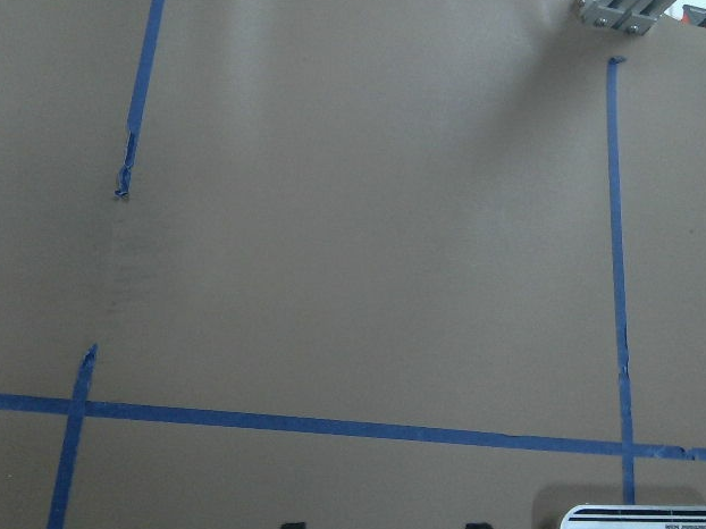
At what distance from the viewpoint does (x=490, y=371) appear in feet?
1.322

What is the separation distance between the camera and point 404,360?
39.3 centimetres

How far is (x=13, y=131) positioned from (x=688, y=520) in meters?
0.568

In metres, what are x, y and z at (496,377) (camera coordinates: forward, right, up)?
(0.403, 0.109, -0.086)

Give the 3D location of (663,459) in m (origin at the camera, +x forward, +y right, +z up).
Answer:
(0.410, 0.242, -0.152)

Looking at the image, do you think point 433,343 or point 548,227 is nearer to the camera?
point 433,343

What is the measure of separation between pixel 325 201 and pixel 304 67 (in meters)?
0.116

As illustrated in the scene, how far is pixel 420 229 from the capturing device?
41.8 cm

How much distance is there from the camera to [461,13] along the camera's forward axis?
1.540ft

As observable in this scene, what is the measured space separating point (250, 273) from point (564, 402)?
260 mm

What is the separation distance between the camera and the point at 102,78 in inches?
15.81

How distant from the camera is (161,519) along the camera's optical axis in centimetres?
34.3

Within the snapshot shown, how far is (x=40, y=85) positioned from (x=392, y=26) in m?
0.283

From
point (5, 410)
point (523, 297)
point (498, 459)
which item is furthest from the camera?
point (523, 297)

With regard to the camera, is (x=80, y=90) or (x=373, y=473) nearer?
(x=373, y=473)

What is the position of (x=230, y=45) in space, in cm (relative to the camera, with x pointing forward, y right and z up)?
(42.5, -9.8, 17.6)

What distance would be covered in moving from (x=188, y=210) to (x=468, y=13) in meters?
0.300

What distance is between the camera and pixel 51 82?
39.4cm

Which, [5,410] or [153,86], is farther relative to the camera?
[153,86]

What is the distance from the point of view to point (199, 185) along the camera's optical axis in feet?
1.300

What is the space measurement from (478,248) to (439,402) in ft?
0.411

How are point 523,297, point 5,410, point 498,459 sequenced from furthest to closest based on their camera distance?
point 523,297 > point 498,459 > point 5,410

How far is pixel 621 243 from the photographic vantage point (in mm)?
446
